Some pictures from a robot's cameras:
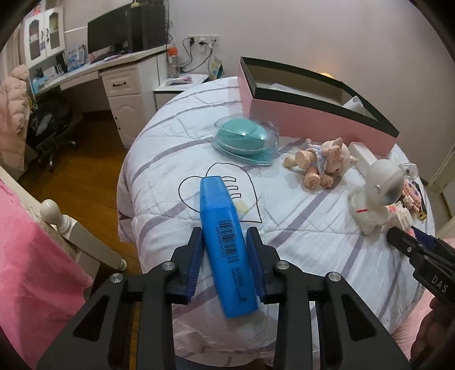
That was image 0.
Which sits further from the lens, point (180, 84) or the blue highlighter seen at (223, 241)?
point (180, 84)
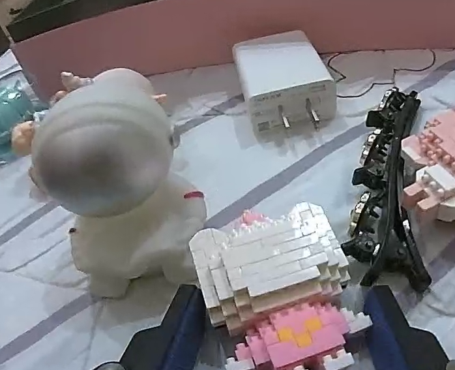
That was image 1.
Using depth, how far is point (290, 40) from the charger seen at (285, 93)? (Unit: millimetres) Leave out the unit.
41
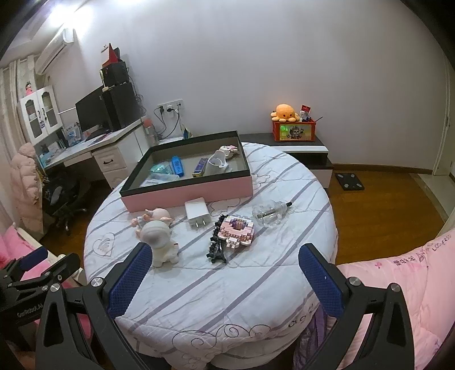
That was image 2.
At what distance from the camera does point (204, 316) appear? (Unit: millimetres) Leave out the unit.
180
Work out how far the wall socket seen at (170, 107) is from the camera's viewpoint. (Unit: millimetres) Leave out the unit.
1351
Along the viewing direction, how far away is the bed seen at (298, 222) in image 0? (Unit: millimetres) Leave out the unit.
131
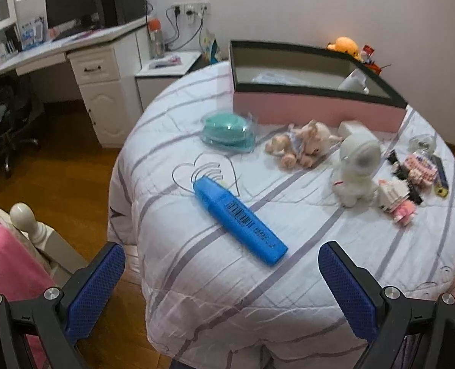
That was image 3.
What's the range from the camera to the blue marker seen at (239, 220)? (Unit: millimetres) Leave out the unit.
188
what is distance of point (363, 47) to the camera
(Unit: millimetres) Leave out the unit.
1133
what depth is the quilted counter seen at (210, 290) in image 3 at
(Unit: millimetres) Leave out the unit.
176
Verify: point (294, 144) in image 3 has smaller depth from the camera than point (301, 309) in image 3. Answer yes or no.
no
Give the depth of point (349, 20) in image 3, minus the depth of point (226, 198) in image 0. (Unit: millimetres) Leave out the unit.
905
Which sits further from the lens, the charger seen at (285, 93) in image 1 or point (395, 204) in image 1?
charger seen at (285, 93) in image 1
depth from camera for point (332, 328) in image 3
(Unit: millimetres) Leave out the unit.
148
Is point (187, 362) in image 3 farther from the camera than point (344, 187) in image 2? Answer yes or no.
no
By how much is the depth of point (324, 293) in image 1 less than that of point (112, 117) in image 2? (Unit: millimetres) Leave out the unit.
994
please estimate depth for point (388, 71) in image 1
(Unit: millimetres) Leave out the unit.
186
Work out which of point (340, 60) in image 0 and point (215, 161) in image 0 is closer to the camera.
point (215, 161) in image 0
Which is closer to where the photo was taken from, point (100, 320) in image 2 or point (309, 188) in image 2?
point (100, 320) in image 2
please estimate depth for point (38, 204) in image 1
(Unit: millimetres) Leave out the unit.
182
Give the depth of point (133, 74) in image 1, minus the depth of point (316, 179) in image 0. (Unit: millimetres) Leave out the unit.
30
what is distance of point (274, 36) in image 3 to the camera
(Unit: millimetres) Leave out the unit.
1206
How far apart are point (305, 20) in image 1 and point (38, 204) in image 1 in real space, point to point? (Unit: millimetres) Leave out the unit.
163
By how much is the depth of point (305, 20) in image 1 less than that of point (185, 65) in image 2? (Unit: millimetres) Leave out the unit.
919
